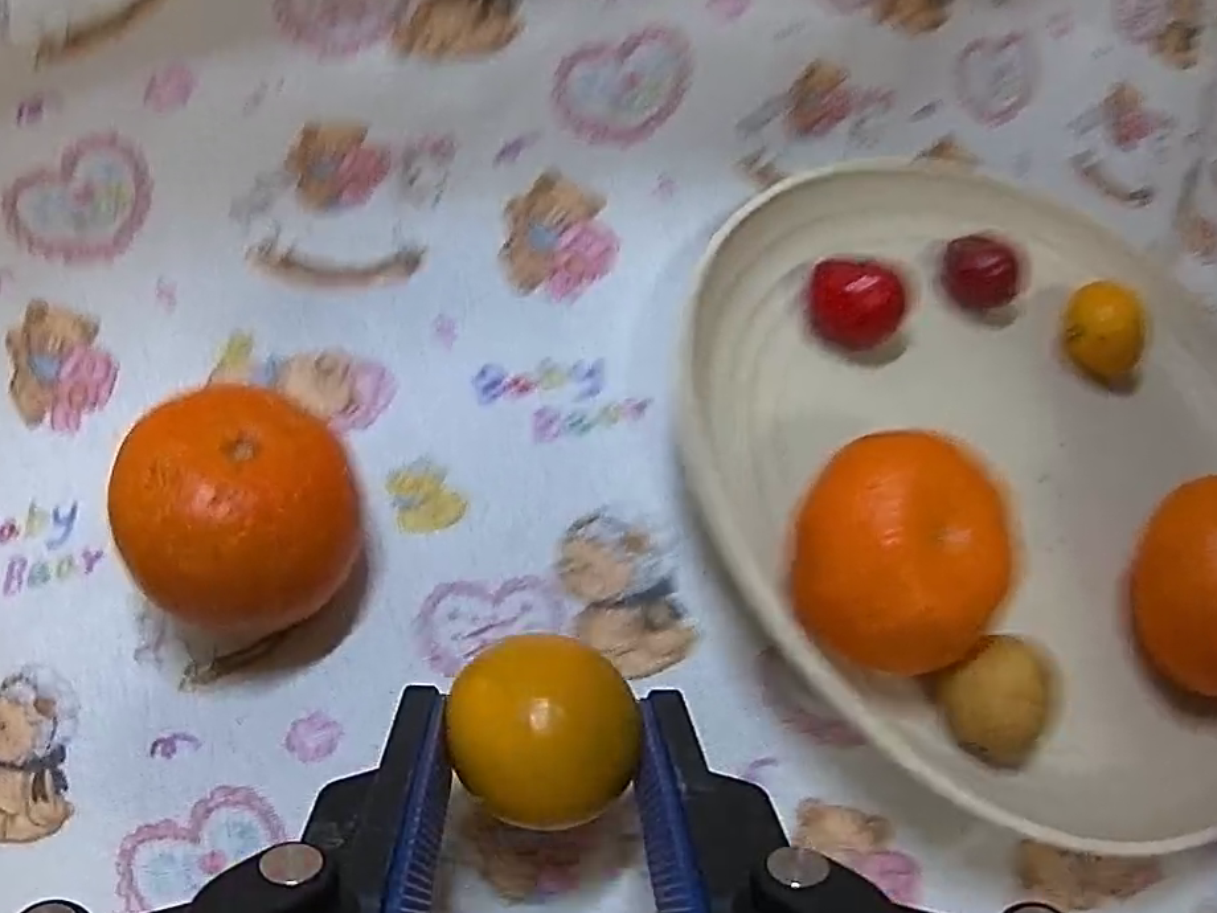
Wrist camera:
check: width of the small yellow fruit at [540, 720] < 0.6 inches?
A. Yes
B. No
-> B
How far is the small yellow fruit at [540, 720] from the white plate at [1129, 774]?
A. 4 inches
B. 5 inches
-> B
Estimate the camera's range to the small yellow fruit at [540, 720].
A. 4 inches
B. 2 inches
C. 8 inches
-> A
